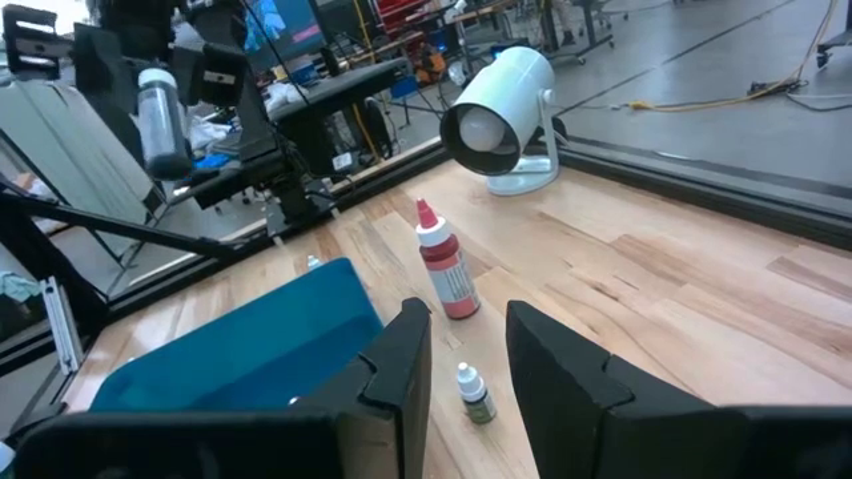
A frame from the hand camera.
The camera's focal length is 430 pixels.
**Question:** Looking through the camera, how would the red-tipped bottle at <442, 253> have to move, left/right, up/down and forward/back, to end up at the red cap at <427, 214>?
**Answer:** Left by 1.3cm / up by 3.3cm / back by 0.3cm.

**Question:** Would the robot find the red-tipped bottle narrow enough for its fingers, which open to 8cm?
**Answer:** Yep.

